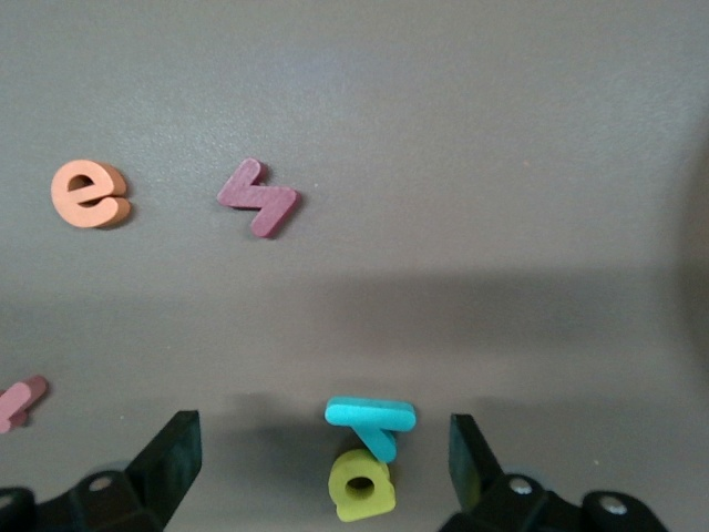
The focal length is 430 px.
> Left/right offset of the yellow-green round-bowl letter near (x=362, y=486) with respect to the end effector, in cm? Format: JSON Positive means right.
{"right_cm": 1.3}
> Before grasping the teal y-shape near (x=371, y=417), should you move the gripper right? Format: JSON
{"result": true}
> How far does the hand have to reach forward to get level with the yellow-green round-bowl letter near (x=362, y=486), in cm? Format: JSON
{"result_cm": 0.9}
